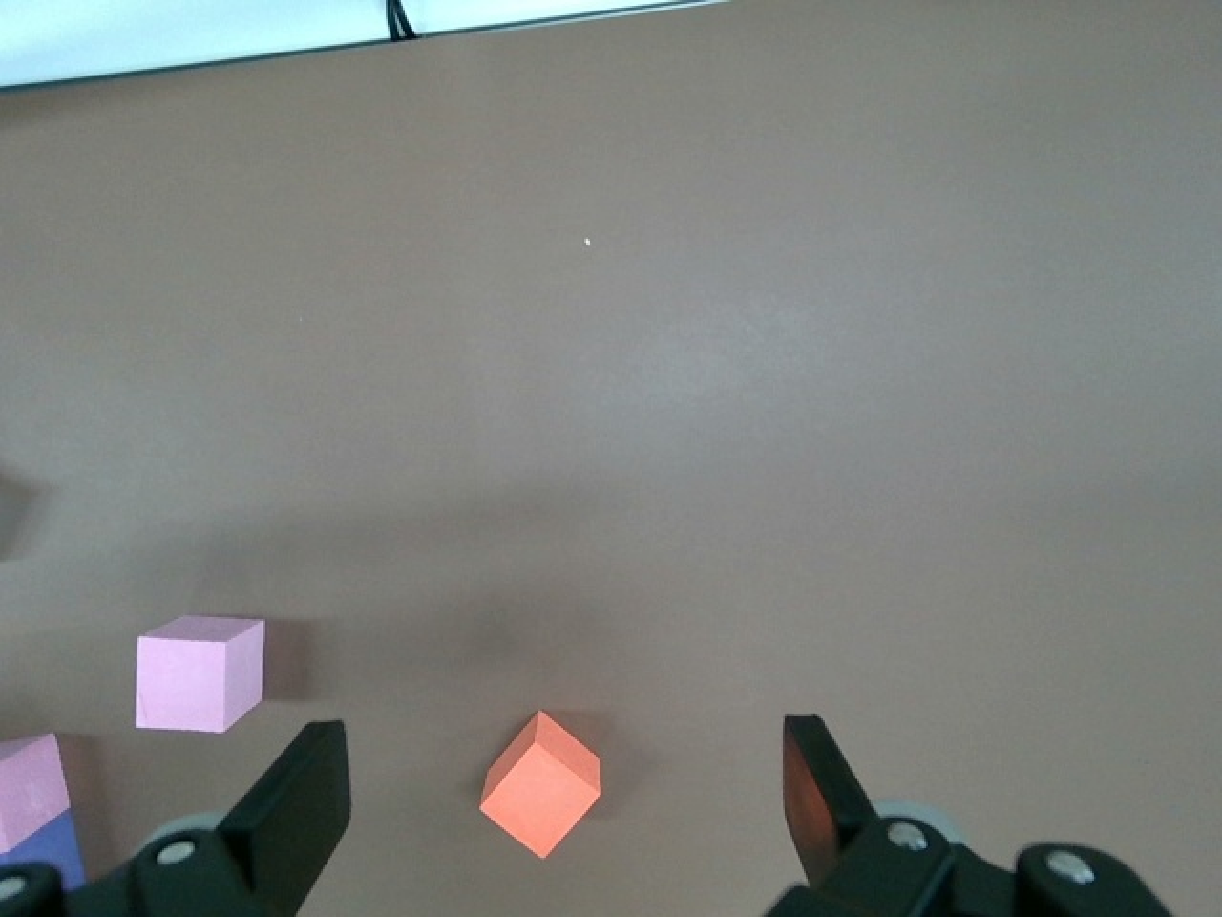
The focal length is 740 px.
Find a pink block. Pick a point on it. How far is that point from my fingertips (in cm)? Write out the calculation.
Where the fingertips would meet: at (566, 730), depth ≈ 16.4 cm
Pink block: at (31, 768), depth ≈ 53.3 cm
Ahead = object depth − fingertip depth = 53.3 − 16.4 = 36.9 cm
Right of the fingertips ≈ -41.4 cm
Down from the fingertips ≈ 16.4 cm
Distance = √(ahead² + right² + down²) = √(36.9² + (-41.4)² + 16.4²) = 57.8 cm
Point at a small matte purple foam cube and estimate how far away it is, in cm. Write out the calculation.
Pixel: (197, 663)
Opposite edges: (197, 729), (202, 617)
Size in pixels = √((202 − 197)² + (729 − 617)²) = 112 px
Physical size ≈ 7.9 cm
Depth = focal length × physical size ÷ size in pixels = 740 × 7.9 ÷ 112 = 52.2 cm
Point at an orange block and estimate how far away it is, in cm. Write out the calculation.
Pixel: (545, 784)
Opposite edges: (504, 829), (580, 741)
Size in pixels = √((580 − 504)² + (829 − 741)²) = 116 px
Physical size ≈ 7.9 cm
Depth = focal length × physical size ÷ size in pixels = 740 × 7.9 ÷ 116 = 50.4 cm
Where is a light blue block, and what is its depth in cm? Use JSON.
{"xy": [52, 845], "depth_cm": 54.4}
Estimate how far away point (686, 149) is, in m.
0.544
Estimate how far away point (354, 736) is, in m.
0.561
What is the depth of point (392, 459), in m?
0.551
